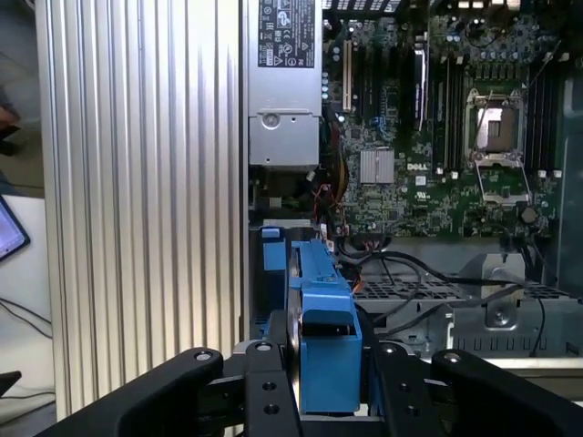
Q: Depth-wise, the disk seen at [324, 292] or the spot at [139, 49]: which comes first?
A: disk seen at [324, 292]
Q: If I drew a straight line from the spot at [298, 157] to the disk seen at [324, 292], how long would it be in cm? Digits only.
A: 21.3
Q: Please give distance of the spot at [271, 224] from the spot at [540, 295]. (in cm) Digits only.
A: 34.2
Q: i need the depth for the spot at [271, 224]
(in cm) Digits only.
A: 34.0
Q: Need depth of the spot at [298, 157] from the camera. (in cm) Digits only.
A: 32.7
